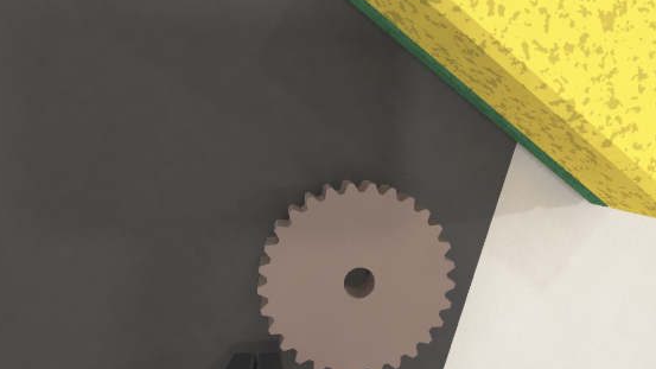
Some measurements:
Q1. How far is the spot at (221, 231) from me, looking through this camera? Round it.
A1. It's about 0.10 metres away.

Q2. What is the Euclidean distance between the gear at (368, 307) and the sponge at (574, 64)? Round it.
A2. 0.06 metres or so.

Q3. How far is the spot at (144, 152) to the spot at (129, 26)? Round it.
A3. Roughly 0.03 metres.

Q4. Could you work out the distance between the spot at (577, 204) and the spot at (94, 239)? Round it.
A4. About 0.12 metres apart.

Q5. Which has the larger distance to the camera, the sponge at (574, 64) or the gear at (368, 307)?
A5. The gear lies farther out.

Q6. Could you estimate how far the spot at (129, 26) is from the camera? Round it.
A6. It's roughly 0.09 metres from the lens.

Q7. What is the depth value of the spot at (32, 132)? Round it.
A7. That's 0.10 metres.

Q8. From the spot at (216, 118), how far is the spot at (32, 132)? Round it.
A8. Close to 0.04 metres.

